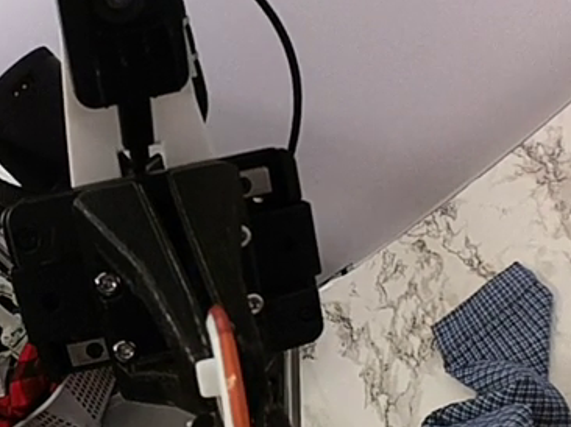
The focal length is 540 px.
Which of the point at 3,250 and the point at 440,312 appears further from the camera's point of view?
the point at 3,250

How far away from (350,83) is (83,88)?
538 millimetres

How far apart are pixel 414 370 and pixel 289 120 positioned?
1.127 feet

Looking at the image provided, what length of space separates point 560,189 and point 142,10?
484 mm

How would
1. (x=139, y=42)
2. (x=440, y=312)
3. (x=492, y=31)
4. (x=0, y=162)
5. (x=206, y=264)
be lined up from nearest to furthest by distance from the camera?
1. (x=206, y=264)
2. (x=139, y=42)
3. (x=0, y=162)
4. (x=440, y=312)
5. (x=492, y=31)

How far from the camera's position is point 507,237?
51.3 cm

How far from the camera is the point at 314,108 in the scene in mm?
663

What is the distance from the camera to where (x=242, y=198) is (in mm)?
149

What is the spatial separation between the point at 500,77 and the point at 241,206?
0.608 m

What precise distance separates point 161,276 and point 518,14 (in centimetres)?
65.5

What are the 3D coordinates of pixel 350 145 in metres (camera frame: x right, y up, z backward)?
(0.084, 0.086, -0.685)

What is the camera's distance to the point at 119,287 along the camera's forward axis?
0.469 feet

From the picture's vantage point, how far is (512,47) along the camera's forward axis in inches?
24.97

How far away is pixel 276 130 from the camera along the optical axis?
67.3 centimetres

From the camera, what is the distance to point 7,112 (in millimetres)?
207

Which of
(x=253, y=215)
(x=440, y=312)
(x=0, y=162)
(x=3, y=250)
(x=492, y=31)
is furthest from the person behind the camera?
(x=3, y=250)

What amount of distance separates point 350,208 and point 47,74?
546 mm

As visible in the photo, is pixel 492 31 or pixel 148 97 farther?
pixel 492 31

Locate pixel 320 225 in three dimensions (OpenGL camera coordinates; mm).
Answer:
(47, -16, -723)

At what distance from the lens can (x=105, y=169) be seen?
0.172 m

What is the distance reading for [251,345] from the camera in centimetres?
10.1

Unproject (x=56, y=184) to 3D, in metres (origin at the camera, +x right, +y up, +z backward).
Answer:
(-0.099, 0.011, -0.219)

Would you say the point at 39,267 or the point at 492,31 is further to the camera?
the point at 492,31
